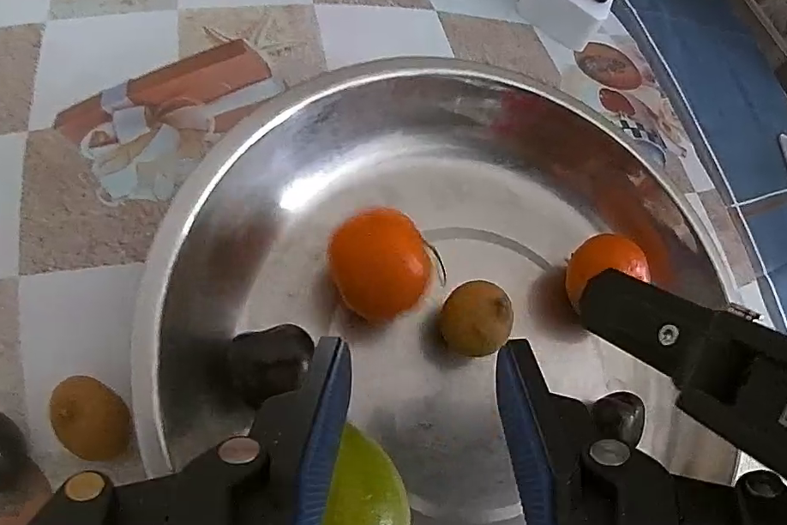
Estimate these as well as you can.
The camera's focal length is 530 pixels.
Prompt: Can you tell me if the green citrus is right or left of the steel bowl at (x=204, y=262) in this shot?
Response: right

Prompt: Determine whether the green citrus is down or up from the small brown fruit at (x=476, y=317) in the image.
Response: down

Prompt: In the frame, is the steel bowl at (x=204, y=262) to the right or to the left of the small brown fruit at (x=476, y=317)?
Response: left

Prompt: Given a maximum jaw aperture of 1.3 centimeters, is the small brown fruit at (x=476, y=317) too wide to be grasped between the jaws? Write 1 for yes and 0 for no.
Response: 1

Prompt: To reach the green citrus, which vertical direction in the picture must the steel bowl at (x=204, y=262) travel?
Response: down

